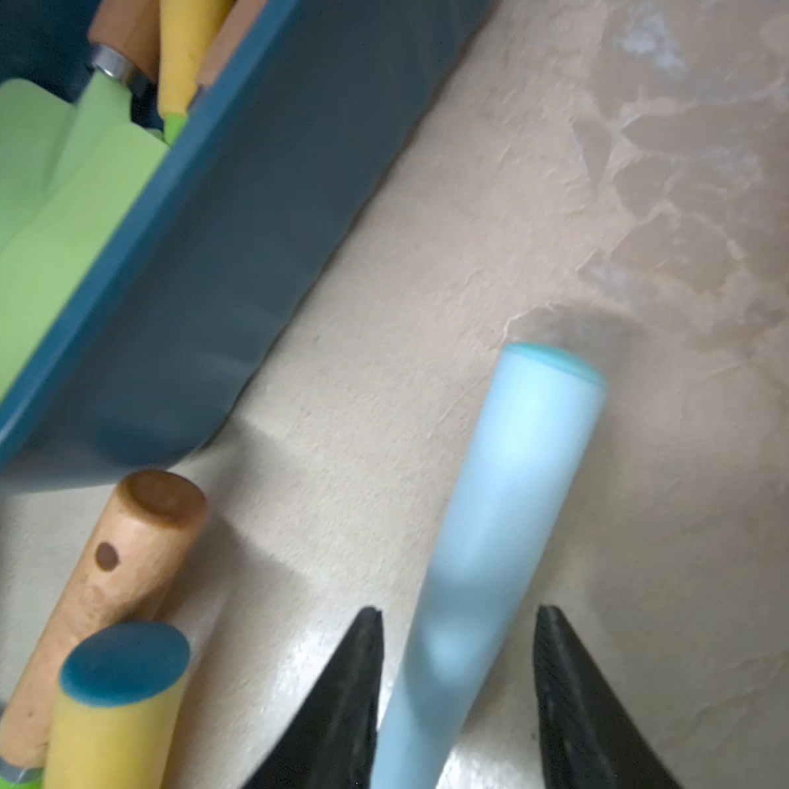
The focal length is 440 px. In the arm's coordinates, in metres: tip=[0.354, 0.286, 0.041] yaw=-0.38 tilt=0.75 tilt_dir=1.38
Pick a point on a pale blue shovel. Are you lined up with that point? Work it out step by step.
Pale blue shovel: at (511, 477)
Going straight down, the gripper lands at: (464, 638)
Gap right in the picture ≈ 0.012 m
Gap up in the picture ≈ 0.033 m
Picture right, in the arm's axes = (cos(yaw), sin(yaw)) = (cos(-0.38), sin(-0.38)) = (0.929, -0.371)
Picture up, in the arm's axes = (-sin(yaw), cos(yaw)) = (0.371, 0.929)
Move = gap right × picture right + gap up × picture up = 0.012 × (0.929, -0.371) + 0.033 × (0.371, 0.929) = (0.023, 0.026) m
New position = tip + move = (0.354, 0.286) + (0.023, 0.026) = (0.377, 0.312) m
Distance to move = √(0.023² + 0.026²) = 0.035 m
Lined up (within 0.02 m)? 0.035 ≥ 0.02, so no
